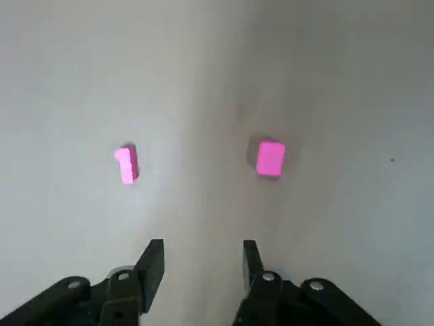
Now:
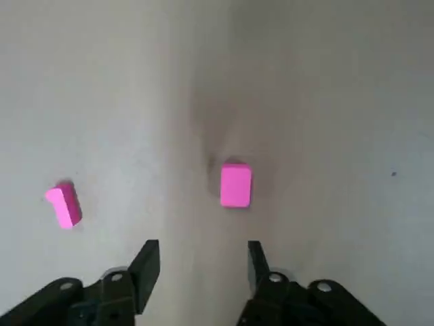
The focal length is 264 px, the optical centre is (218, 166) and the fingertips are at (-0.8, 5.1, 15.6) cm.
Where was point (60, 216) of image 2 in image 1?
[122, 172]
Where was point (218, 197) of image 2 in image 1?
[253, 167]
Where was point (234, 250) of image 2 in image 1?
[262, 220]
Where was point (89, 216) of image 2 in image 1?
[145, 175]
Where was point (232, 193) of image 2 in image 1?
[267, 164]
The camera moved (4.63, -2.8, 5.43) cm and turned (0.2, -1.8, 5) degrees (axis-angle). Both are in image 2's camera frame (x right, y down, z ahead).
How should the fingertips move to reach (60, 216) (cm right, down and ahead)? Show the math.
In image 1: (122, 172)
Lens distortion: small
Corrected for the turn = (122, 172) rotated by (-0.2, 1.8, -5) degrees = (132, 181)
Shift in x = 132 - 60 = 72 px
Pixels from centre = 132 - 218 = -86 px
Depth = (focal length × move right - pixels from centre × move ahead) / shift = (264 × 4.63 - (-86) × 5.43) / 72 = (1222.32 - (-466.98)) / 72 = 1689.3 / 72 = 23.5 cm
Right of the camera = (x - centre x) × depth / focal length = (60 - 218) × 23.5 / 264 = -14.1 cm
Down from the camera = (y - centre y) × depth / focal length = (216 - 166) × 23.5 / 264 = 4.5 cm
Offset = (right, down, depth) - fingertips = (-14.1, 4.5, 23.5) - (-0.8, 5.1, 15.6) = (-13.3, -0.6, 7.9) cm
Is that point where the fingertips would close? no
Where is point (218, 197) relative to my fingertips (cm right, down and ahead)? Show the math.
In image 1: (253, 167)
Lens distortion: small
Corrected for the turn = (253, 167) rotated by (-0.2, 1.8, -5) degrees = (261, 164)
Shift in x = 261 - 218 = 43 px
Pixels from centre = 261 - 218 = 43 px
Depth = (focal length × move right - pixels from centre × move ahead) / shift = (264 × 4.63 - 43 × 5.43) / 43 = (1222.32 - 233.49) / 43 = 988.83 / 43 = 23.0 cm
Right of the camera = (x - centre x) × depth / focal length = (218 - 218) × 23.0 / 264 = 0.0 cm
Down from the camera = (y - centre y) × depth / focal length = (197 - 166) × 23.0 / 264 = 2.7 cm
Offset = (right, down, depth) - fingertips = (0.0, 2.7, 23.0) - (-0.8, 5.1, 15.6) = (0.8, -2.4, 7.4) cm
Is that point where the fingertips would close? no
